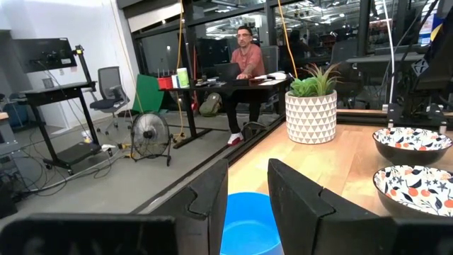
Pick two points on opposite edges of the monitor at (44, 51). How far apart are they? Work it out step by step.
Real size ~ 34.4 cm
Endpoints: (43, 39), (47, 69)
Size in the image = sqrt((47 - 43)**2 + (69 - 39)**2) = 30 px
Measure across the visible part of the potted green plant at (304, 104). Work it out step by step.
Real size ~ 12.7 cm
Endpoints: (285, 104), (336, 104)
Size in the image = 336 - 285 = 51 px
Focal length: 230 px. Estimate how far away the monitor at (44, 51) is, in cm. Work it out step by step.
Distance = focal length * real size / size in the image = 230 * 34.4 / 30 = 263.7 cm
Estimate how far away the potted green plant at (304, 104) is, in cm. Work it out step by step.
Distance = focal length * real size / size in the image = 230 * 12.7 / 51 = 57.3 cm
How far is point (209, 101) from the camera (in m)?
3.52
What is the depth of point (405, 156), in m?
0.41
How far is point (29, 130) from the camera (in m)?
3.65
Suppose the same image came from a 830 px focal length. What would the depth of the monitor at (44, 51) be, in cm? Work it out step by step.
Distance = focal length * real size / size in the image = 830 * 34.4 / 30 = 951.7 cm
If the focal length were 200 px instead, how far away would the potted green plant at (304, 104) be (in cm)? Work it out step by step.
Distance = focal length * real size / size in the image = 200 * 12.7 / 51 = 49.8 cm
